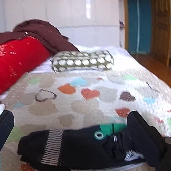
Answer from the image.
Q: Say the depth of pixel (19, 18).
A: Relative to the camera, pixel (19, 18) sits at a depth of 1.964 m.
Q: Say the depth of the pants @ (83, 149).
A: Relative to the camera, the pants @ (83, 149) sit at a depth of 0.325 m.
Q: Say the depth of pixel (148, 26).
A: Relative to the camera, pixel (148, 26) sits at a depth of 2.925 m.
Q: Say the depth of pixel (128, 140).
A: Relative to the camera, pixel (128, 140) sits at a depth of 0.318 m.
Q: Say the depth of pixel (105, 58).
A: Relative to the camera, pixel (105, 58) sits at a depth of 0.829 m.
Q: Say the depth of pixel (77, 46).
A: Relative to the camera, pixel (77, 46) sits at a depth of 1.446 m.
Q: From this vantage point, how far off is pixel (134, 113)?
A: As far as I can tell, pixel (134, 113) is 0.102 m from the camera.
